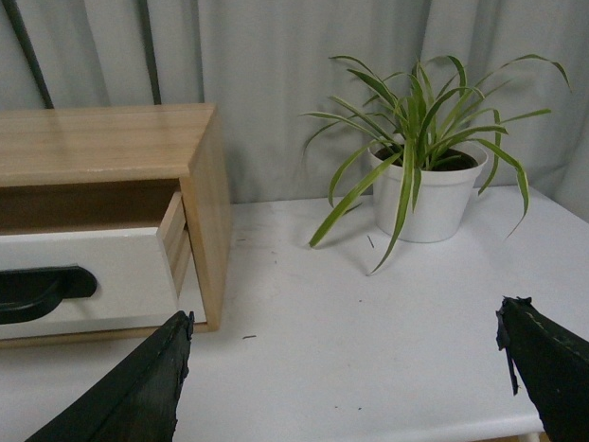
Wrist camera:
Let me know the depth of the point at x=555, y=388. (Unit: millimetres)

approx. 79 millimetres

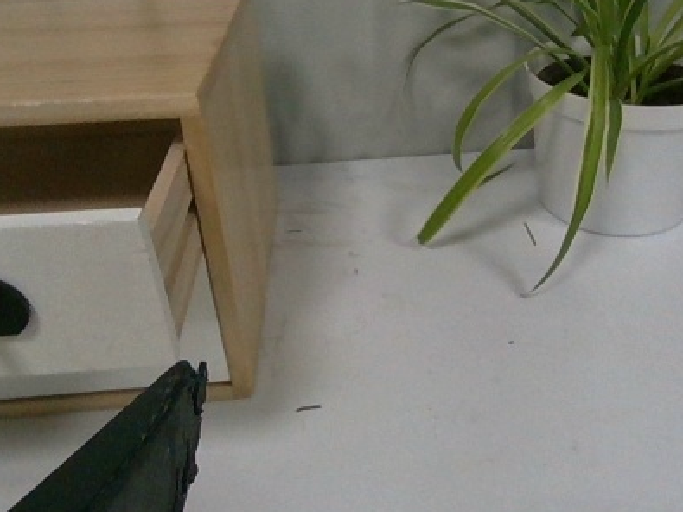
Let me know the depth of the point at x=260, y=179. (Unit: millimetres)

approx. 547 millimetres

